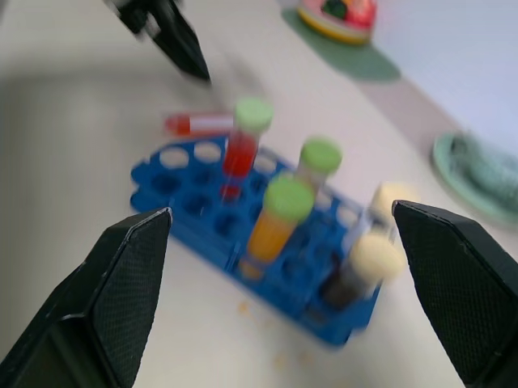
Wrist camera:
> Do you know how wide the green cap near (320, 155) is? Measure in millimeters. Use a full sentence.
The width across the green cap near (320, 155) works out to 33 millimeters.
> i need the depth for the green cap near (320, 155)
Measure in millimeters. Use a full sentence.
From where the picture was taken, the green cap near (320, 155) is about 259 millimeters away.
